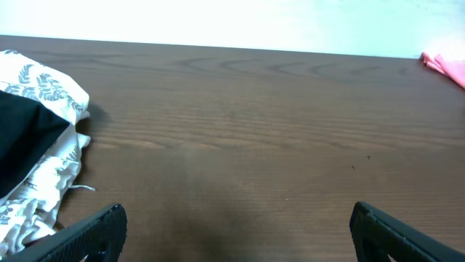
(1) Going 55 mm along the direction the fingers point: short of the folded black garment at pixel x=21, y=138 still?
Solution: yes
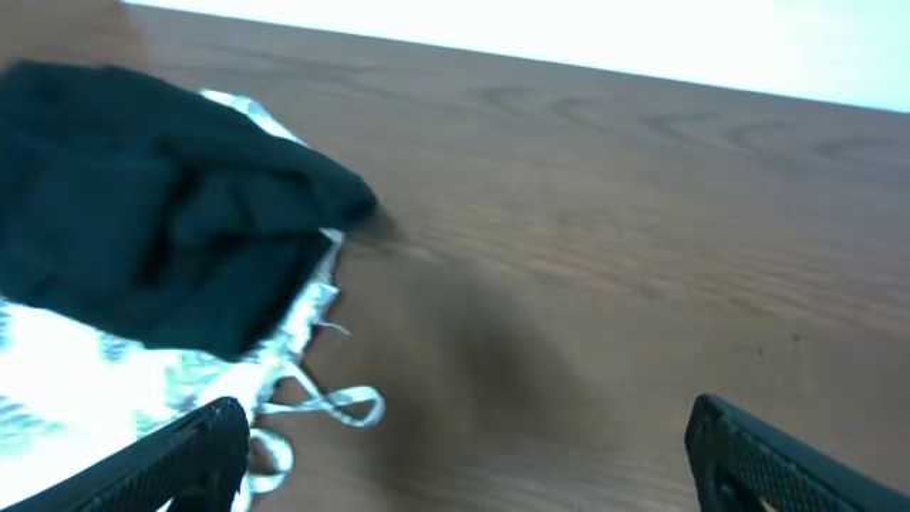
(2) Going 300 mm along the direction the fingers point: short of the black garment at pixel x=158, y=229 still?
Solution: no
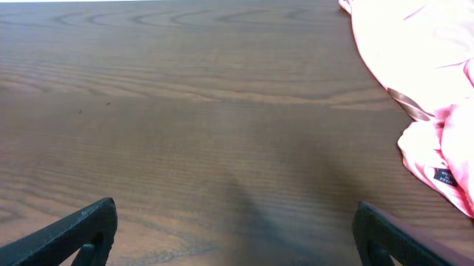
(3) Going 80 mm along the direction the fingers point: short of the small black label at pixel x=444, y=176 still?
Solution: yes
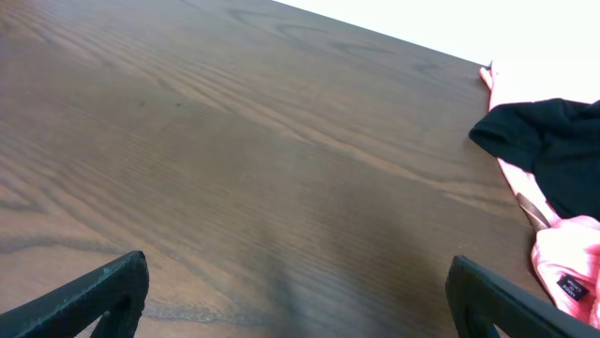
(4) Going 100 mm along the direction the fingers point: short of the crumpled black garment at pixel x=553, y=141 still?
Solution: yes
